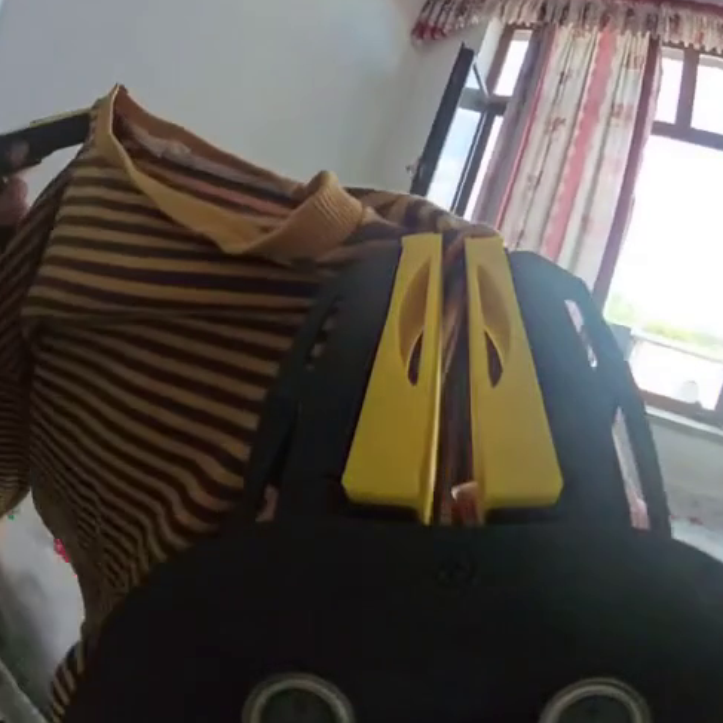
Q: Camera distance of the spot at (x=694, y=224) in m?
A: 1.75
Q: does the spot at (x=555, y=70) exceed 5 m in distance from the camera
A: No.
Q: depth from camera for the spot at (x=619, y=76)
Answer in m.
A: 1.69
